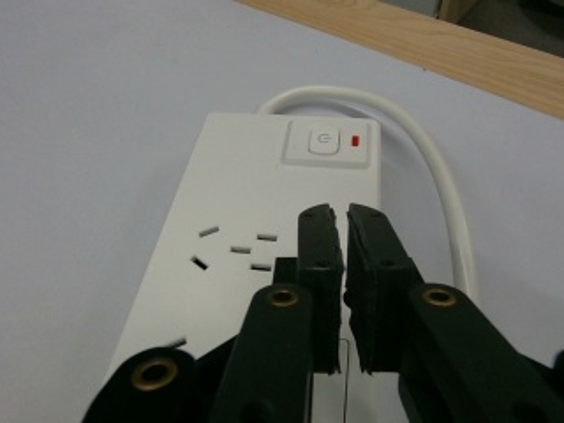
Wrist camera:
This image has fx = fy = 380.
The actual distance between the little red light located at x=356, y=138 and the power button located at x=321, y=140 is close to 16 mm.
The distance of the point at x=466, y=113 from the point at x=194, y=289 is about 175 mm.
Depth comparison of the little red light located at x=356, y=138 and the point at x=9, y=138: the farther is the point at x=9, y=138.
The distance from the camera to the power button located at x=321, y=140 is 171 mm.
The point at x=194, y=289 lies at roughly 139 mm from the camera.
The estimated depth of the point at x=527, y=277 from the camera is 153 mm.
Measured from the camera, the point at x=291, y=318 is 65 mm away.
